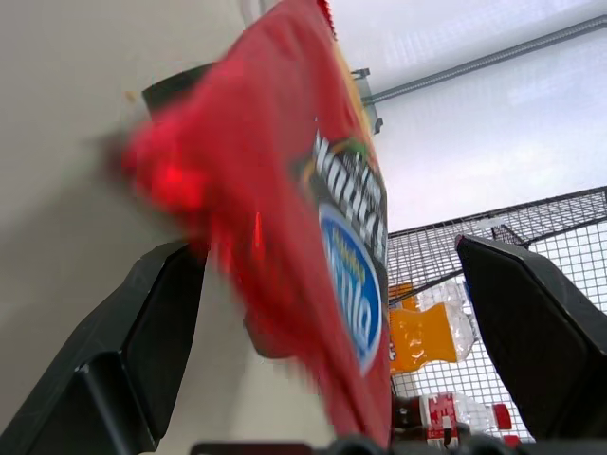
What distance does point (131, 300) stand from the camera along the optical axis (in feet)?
0.227

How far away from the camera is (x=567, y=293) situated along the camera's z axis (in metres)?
0.070

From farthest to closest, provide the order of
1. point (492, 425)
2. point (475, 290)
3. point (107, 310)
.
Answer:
point (492, 425) > point (475, 290) > point (107, 310)

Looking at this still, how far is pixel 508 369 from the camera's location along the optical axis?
0.080 m

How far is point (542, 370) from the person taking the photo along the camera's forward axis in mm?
70

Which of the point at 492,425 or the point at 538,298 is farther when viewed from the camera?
the point at 492,425

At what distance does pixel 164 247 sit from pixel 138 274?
0.42 inches

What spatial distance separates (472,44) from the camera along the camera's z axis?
833 millimetres

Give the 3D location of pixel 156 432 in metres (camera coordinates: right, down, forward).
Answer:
(-0.027, 0.038, 0.068)

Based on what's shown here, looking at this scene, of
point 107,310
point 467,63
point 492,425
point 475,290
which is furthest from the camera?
point 467,63

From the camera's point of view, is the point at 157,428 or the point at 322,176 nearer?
the point at 157,428

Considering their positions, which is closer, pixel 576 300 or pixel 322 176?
pixel 576 300

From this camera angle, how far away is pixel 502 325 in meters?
0.083

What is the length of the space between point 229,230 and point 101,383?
0.112 feet

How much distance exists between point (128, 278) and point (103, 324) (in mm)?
13

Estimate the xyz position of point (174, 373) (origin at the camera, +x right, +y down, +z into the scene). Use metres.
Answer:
(-0.027, 0.030, 0.078)

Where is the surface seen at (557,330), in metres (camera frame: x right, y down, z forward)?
(0.046, 0.018, 0.067)

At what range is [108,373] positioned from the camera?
0.061 metres

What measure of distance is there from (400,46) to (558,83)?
15.64 inches

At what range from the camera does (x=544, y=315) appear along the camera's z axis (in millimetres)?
70

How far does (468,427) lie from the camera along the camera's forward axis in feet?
1.472

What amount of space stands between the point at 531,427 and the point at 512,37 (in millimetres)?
977

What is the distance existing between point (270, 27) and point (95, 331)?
106mm
